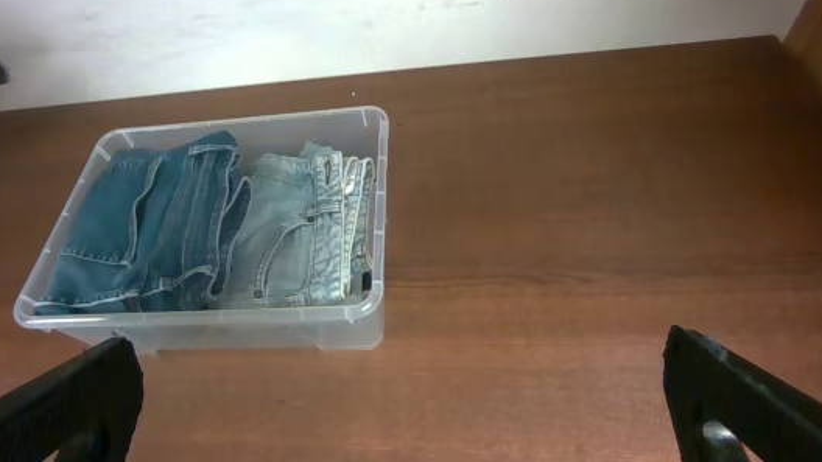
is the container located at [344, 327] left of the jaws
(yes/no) Yes.
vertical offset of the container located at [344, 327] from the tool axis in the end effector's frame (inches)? Down by 10.7 in.
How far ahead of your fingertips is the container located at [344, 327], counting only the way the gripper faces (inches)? Roughly 12.8 in.
